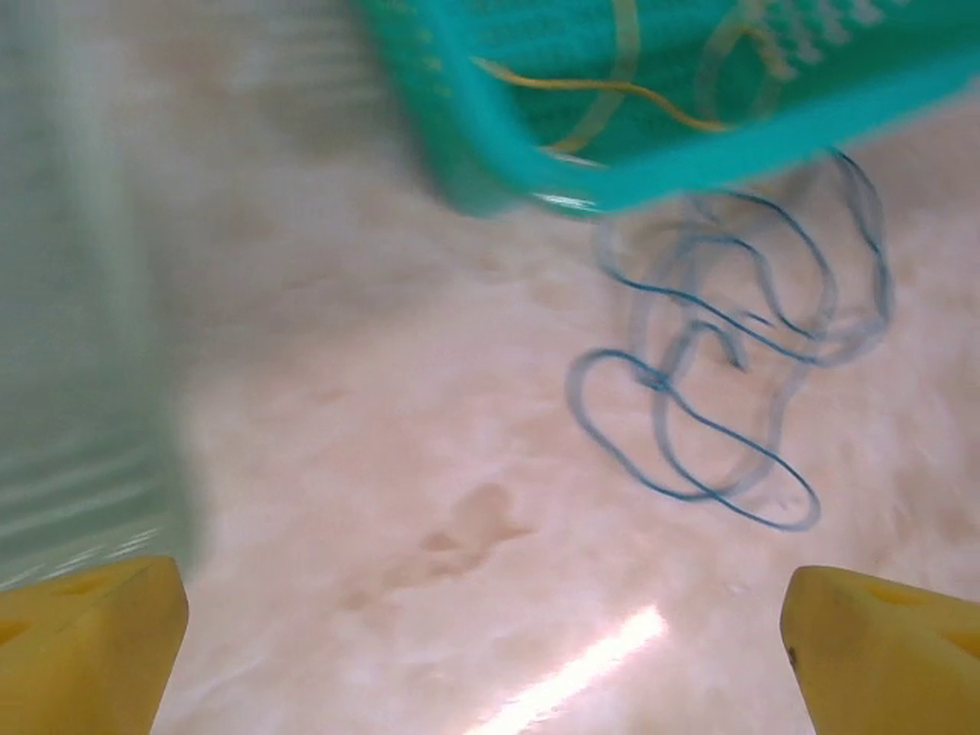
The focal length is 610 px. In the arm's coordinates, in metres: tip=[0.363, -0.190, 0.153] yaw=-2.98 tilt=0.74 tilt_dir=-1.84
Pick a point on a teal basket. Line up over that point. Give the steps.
Teal basket: at (893, 57)
Going straight down, the gripper lands at: (347, 536)
Gap right in the image ≈ 0.216 m
Gap up in the image ≈ 0.206 m
Image right, in the arm's axes = (cos(yaw), sin(yaw)) = (cos(-2.98), sin(-2.98)) = (-0.987, -0.161)
Image up, in the arm's axes = (-sin(yaw), cos(yaw)) = (0.161, -0.987)
Move = gap right × image right + gap up × image up = 0.216 × (-0.987, -0.161) + 0.206 × (0.161, -0.987) = (-0.180, -0.238) m
New position = tip + move = (0.363, -0.190) + (-0.180, -0.238) = (0.183, -0.428) m
Distance to move = √((-0.180)² + (-0.238)²) = 0.298 m
Lined up before moving (within 0.02 m)? 0.298 ≥ 0.02, so no
